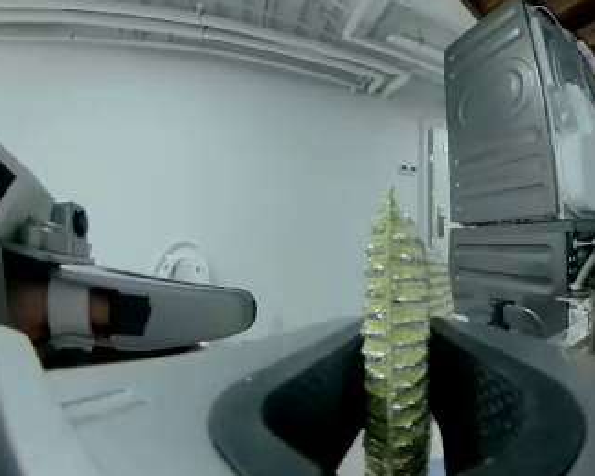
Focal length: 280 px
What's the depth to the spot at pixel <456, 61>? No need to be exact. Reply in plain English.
Its depth is about 87 cm.
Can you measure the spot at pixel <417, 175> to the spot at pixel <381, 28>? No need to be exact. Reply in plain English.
Estimated: 147 cm.
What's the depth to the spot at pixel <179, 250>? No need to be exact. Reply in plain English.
Depth: 217 cm.
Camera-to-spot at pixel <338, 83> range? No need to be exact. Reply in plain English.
The depth is 233 cm.
